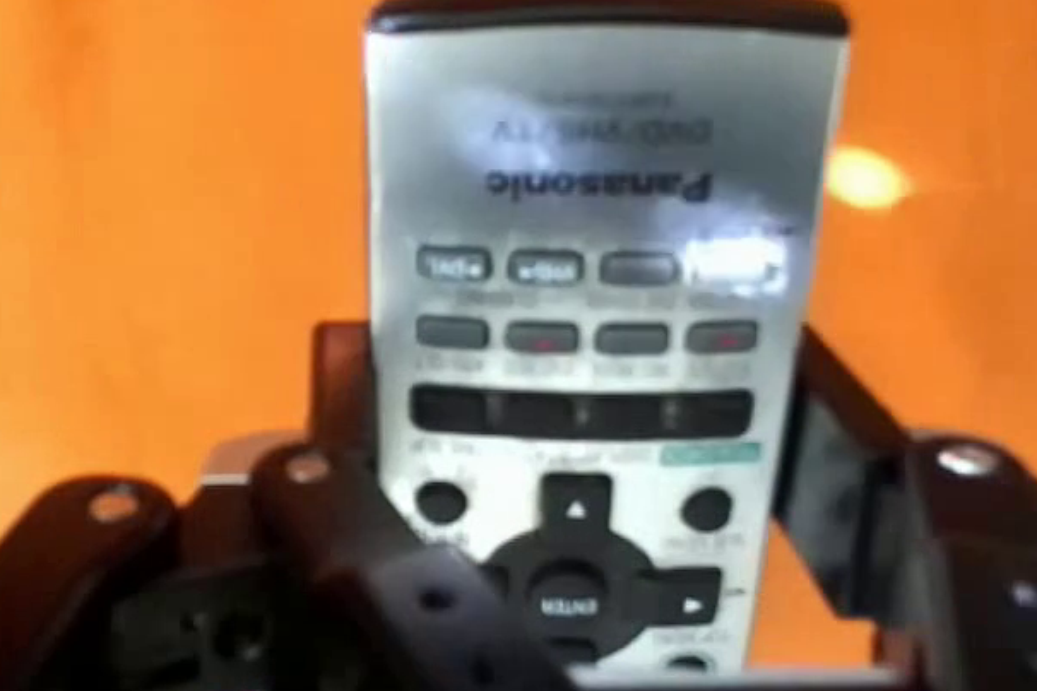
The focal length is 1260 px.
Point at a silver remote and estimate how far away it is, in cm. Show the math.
Position in the image: (599, 110)
Edges: (370, 316), (798, 331)
Span in the image = √((798 − 370)² + (331 − 316)²) = 428 px
Physical span ≈ 4.8 cm
Depth = focal length × physical span / span in the image = 1260 × 4.8 / 428 = 14.1 cm
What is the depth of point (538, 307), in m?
0.14
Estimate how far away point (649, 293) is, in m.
0.14
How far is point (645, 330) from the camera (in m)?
0.14
